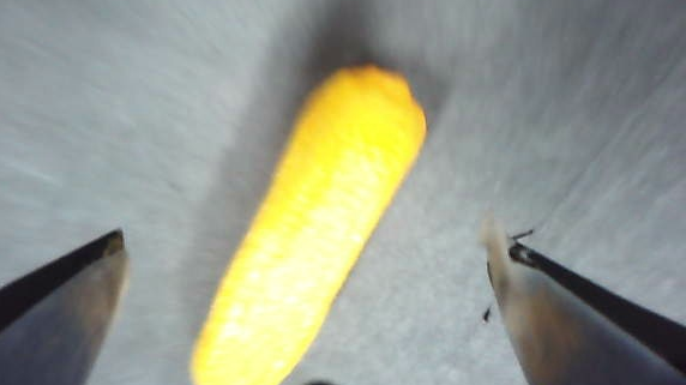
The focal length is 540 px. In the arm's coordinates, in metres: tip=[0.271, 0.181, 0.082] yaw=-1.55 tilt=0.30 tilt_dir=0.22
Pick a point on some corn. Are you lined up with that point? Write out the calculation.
Corn: pixel (313, 236)
Going straight down, the gripper lands at: (318, 211)
Error right in the image ≈ -0.002 m
Error up in the image ≈ -0.009 m
Image right, in the arm's axes = (cos(yaw), sin(yaw)) = (cos(-1.55), sin(-1.55)) = (0.021, -1.000)
Image up, in the arm's axes = (-sin(yaw), cos(yaw)) = (1.000, 0.021)
Move = error right × image right + error up × image up = -0.002 × (0.021, -1.000) + (-0.009) × (1.000, 0.021) = (-0.009, 0.002) m
Goal = tip + move = (0.271, 0.181) + (-0.009, 0.002) = (0.262, 0.183) m
Length of the move = √((-0.009)² + 0.002²) = 0.009 m
Lined up (within 0.02 m)? 0.009 < 0.02, so yes
